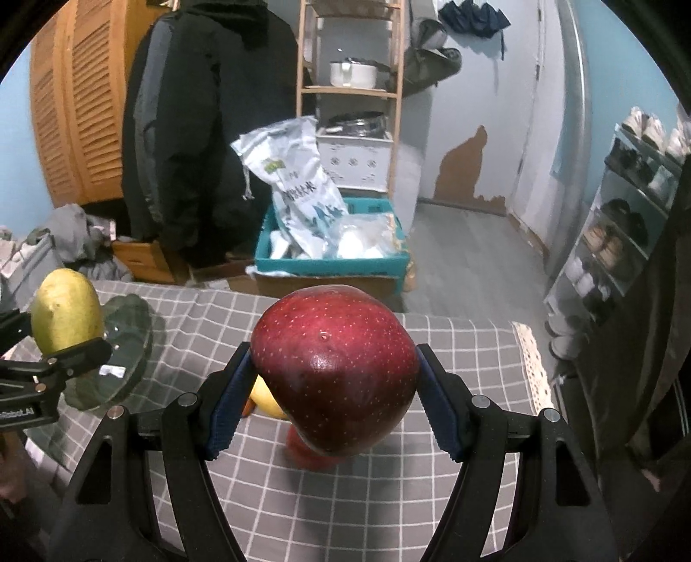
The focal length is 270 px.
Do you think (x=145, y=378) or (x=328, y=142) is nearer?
(x=145, y=378)

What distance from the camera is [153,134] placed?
48.4 centimetres

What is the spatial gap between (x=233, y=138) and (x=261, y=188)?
0.512ft

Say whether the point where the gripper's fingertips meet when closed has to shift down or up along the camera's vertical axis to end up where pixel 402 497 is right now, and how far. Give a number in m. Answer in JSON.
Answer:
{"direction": "down", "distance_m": 0.221}

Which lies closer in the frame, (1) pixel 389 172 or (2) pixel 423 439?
(2) pixel 423 439

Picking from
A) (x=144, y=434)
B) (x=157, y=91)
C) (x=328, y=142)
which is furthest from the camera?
(x=328, y=142)

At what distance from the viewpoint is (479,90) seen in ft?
3.515

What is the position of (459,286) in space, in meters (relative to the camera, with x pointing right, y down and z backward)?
(0.532, 0.030, -1.044)

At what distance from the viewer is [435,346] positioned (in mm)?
382

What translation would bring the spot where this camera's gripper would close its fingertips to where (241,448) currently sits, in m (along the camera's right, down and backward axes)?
(-0.118, 0.175, -0.143)

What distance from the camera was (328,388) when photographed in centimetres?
7.9

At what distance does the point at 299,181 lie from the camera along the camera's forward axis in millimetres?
622

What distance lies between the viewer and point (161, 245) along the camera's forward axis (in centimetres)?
82.3

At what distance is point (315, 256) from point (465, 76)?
1399mm

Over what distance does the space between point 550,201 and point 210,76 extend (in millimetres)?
1751

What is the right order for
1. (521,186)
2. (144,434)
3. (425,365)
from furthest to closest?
(521,186), (425,365), (144,434)

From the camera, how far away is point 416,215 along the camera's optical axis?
1.494 metres

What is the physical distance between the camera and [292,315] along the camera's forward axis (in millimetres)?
94

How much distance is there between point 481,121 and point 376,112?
910 mm

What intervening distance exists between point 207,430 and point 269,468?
0.898ft

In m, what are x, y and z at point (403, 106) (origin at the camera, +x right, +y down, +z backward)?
(0.274, -0.685, -0.869)

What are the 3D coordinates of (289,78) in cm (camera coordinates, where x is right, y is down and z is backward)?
(-13.9, -62.3, -64.8)

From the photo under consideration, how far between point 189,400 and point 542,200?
1.846m

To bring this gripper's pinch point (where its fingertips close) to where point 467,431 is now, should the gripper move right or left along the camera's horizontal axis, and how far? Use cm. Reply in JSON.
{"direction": "right", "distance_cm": 3.8}

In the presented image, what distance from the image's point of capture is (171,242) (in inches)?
24.85

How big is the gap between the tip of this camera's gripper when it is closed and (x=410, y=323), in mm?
301

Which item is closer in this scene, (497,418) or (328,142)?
(497,418)
